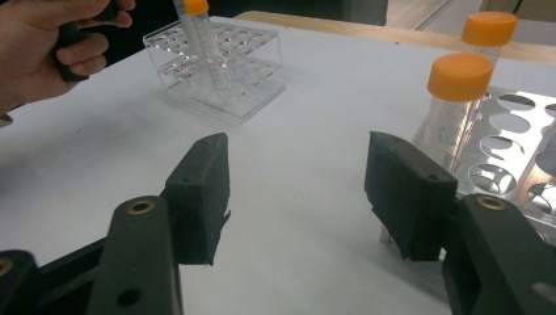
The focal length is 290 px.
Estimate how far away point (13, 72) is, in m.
0.244
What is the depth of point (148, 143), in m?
0.314
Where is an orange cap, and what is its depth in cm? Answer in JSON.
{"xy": [462, 68], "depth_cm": 10.8}
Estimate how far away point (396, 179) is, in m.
0.085
